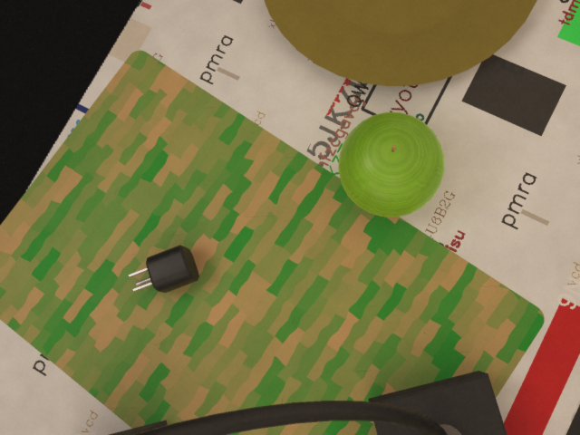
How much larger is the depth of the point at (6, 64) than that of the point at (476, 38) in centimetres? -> 21.4
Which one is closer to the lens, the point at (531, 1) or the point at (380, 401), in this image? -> point at (380, 401)
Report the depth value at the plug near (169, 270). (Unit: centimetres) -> 48.4
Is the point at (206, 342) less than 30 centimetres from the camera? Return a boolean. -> False
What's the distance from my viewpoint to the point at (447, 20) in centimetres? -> 52.8
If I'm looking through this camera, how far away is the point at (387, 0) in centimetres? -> 53.9
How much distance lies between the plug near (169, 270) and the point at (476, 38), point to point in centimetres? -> 32.8
